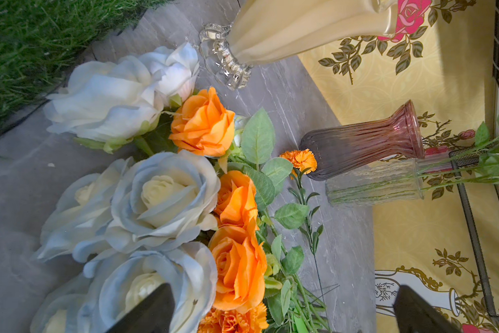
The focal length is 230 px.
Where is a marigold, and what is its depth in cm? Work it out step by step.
Location: (302, 159)
Opposite edges: (292, 151), (316, 169)
Apparent span = sqrt((316 - 292)**2 + (169 - 151)**2) = 30 px
Real span ~ 5.8 cm
Distance = focal length * real span / apparent span = 230 * 5.8 / 30 = 44.5 cm
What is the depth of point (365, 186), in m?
0.501
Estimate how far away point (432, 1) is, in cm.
46.0
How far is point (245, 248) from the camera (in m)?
0.198
